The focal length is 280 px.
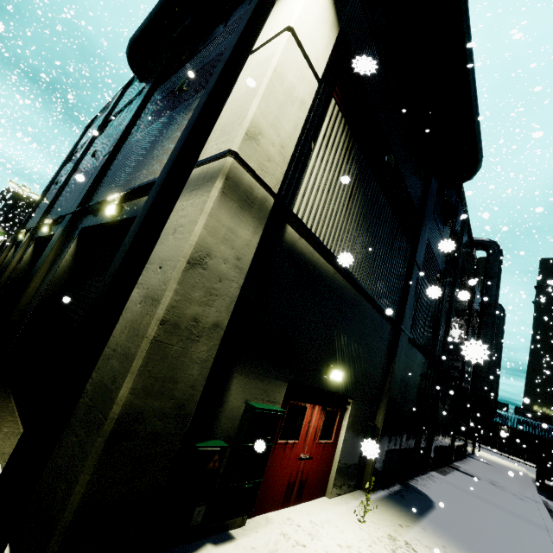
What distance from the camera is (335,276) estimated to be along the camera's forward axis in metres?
6.19

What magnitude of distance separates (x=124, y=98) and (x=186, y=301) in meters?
18.4

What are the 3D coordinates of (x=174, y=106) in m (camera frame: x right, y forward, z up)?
(-2.78, 7.57, 4.65)

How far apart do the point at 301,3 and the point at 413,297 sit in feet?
28.9

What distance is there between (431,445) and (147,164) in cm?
1705

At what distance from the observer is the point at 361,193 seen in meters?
6.89

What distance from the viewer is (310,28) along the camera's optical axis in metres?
4.66

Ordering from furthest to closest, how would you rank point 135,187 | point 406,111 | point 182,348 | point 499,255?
point 499,255
point 406,111
point 135,187
point 182,348

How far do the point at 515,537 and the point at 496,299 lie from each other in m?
14.7

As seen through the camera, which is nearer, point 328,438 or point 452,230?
point 328,438

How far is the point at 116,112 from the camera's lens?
15.5 m

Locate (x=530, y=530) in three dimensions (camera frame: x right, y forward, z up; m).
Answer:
(8.98, 9.76, -8.95)

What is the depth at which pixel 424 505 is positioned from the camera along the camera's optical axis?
8523 millimetres

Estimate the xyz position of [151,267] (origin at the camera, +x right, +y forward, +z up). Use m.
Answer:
(-1.63, 3.61, 0.12)

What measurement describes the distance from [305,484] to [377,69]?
1009 cm

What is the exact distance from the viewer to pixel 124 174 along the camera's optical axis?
7789mm

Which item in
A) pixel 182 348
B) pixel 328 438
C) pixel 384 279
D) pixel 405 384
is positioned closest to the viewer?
pixel 182 348

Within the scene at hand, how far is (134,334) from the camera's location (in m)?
3.13

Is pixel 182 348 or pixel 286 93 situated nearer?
pixel 182 348

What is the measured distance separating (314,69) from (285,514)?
26.8 feet

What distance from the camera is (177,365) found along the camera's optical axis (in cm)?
321

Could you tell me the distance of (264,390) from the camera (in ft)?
15.3
